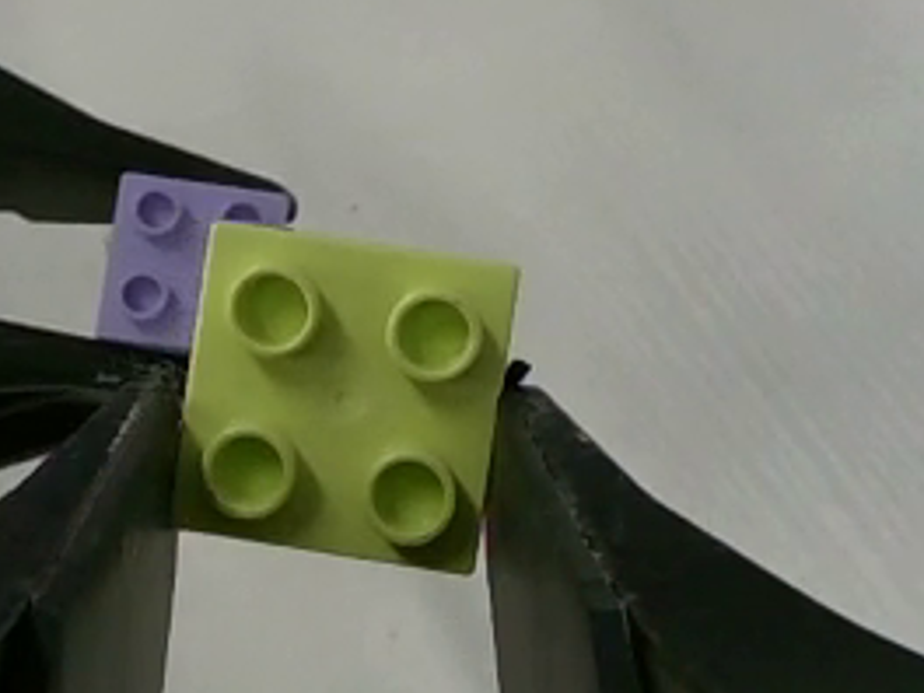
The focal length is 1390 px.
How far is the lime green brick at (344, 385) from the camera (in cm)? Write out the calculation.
Physical size ≈ 3.0 cm
Opposite edges: (320, 548), (366, 247)
Size in the image = √((366 − 320)² + (548 − 247)²) = 304 px
Depth = focal length × physical size ÷ size in the image = 1390 × 3.0 ÷ 304 = 13.7 cm
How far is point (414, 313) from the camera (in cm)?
13.8
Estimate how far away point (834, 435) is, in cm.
35.6
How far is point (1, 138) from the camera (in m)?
0.257
